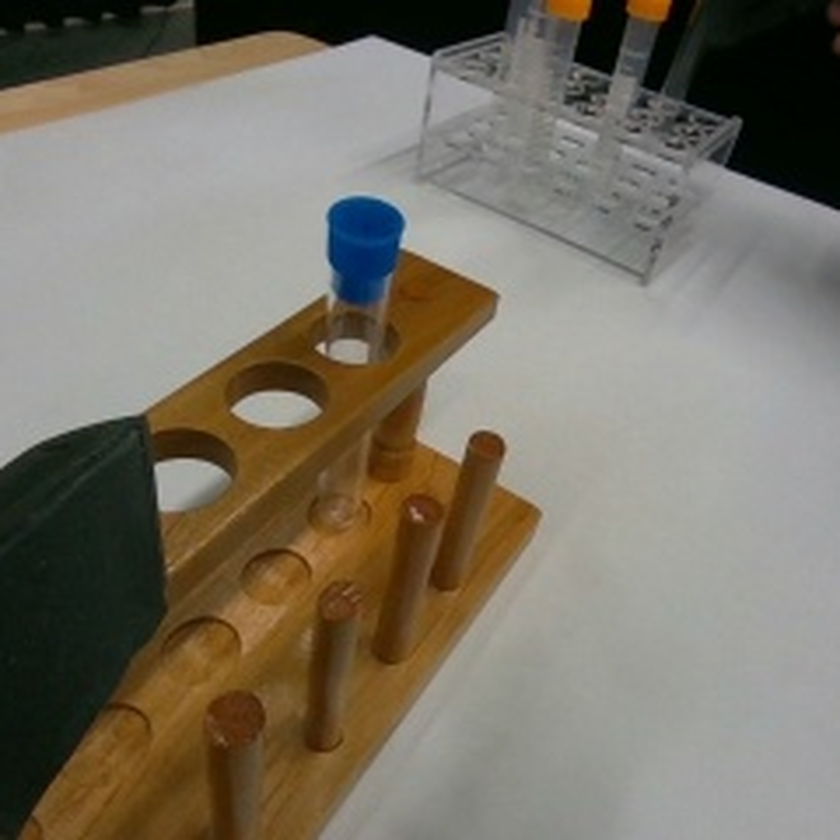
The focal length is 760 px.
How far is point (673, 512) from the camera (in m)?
0.283
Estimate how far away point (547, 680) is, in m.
0.223
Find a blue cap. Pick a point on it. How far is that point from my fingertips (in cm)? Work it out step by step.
Where the fingertips would meet: at (516, 471), depth ≈ 11.4 cm
Blue cap: at (365, 222), depth ≈ 16.2 cm
Forward = object depth − fingertip depth = 16.2 − 11.4 = 4.8 cm
Right of the fingertips ≈ -2.8 cm
Down from the fingertips ≈ -5.0 cm
Total distance = √(forward² + right² + down²) = √(4.8² + (-2.8)² + (-5.0)²) = 7.5 cm
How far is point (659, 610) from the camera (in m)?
0.248
